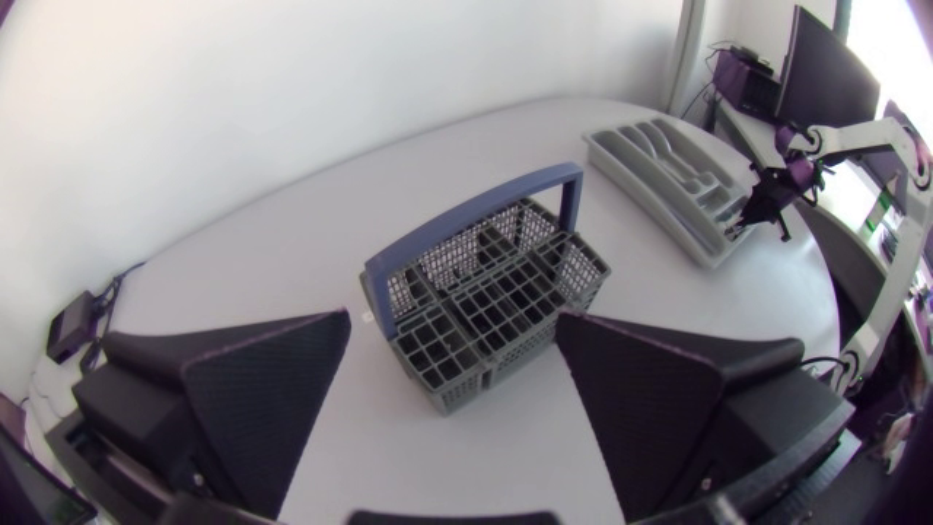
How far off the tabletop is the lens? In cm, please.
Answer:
38.5
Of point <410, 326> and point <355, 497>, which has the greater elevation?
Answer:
point <410, 326>
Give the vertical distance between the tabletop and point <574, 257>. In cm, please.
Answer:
11.9
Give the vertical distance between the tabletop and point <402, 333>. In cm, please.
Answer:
11.9
